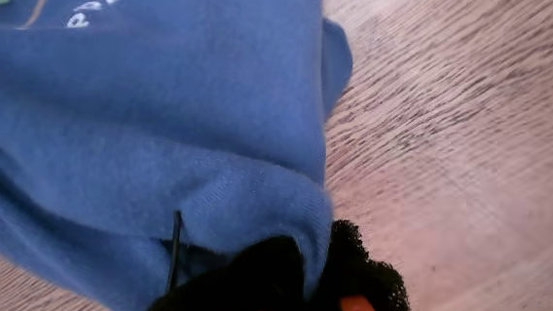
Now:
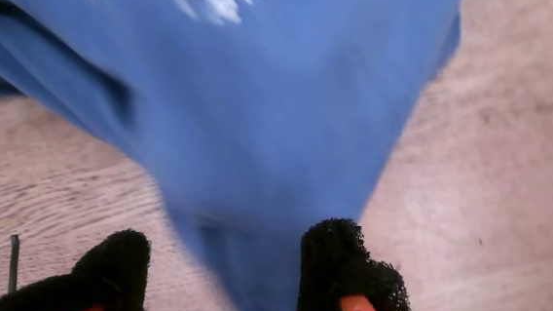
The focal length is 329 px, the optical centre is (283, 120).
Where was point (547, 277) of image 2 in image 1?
[513, 287]
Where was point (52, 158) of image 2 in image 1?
[1, 293]
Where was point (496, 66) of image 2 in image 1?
[400, 88]
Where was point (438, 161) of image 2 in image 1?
[371, 200]
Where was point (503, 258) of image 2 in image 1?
[464, 281]
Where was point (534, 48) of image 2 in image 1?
[434, 57]
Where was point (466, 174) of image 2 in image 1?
[403, 206]
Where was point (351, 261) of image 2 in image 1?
on the gripper
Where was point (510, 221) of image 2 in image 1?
[460, 242]
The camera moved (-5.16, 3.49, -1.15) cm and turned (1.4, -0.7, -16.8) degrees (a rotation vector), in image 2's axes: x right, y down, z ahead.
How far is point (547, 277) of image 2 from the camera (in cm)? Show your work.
Same point in image 1: (513, 287)
Lens distortion: small
Without the rotation = (513, 287) rotated by (-1.4, 0.7, 16.8) degrees = (462, 360)
Shift in x = 462 − 547 = -85 px
Pixels from centre = 462 − 283 = 179 px
Depth = (focal length × move right − pixels from centre × move ahead) / shift = (329 × (-5.16) − 179 × (-1.15)) / (-85) = (-1697.64 − (-205.85)) / (-85) = -1491.79 / (-85) = 17.6 cm
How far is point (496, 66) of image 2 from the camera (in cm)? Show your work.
Same point in image 1: (400, 88)
Lens distortion: small
Without the rotation = (400, 88) rotated by (-1.4, 0.7, 16.8) degrees = (408, 132)
Shift in x = 408 − 496 = -88 px
Pixels from centre = 408 − 283 = 125 px
Depth = (focal length × move right − pixels from centre × move ahead) / shift = (329 × (-5.16) − 125 × (-1.15)) / (-88) = (-1697.64 − (-143.75)) / (-88) = -1553.89 / (-88) = 17.7 cm
